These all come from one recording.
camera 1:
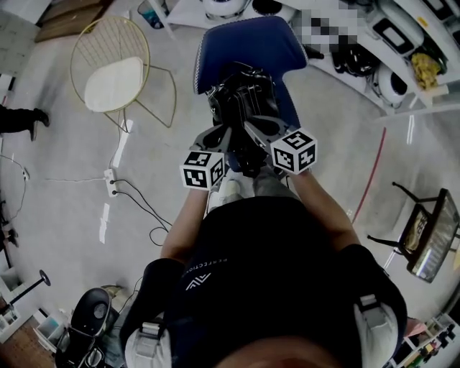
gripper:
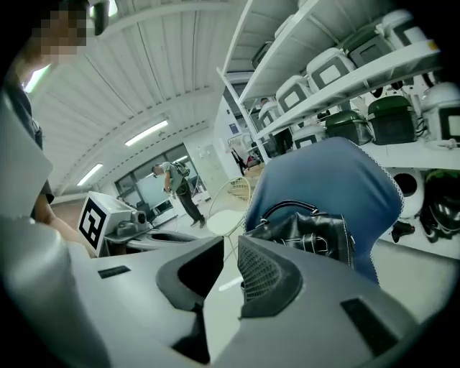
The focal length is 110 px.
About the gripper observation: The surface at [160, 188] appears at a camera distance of 4.01 metres.
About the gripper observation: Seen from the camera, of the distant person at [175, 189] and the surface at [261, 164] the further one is the surface at [261, 164].
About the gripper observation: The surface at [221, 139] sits 4.26 metres from the camera.
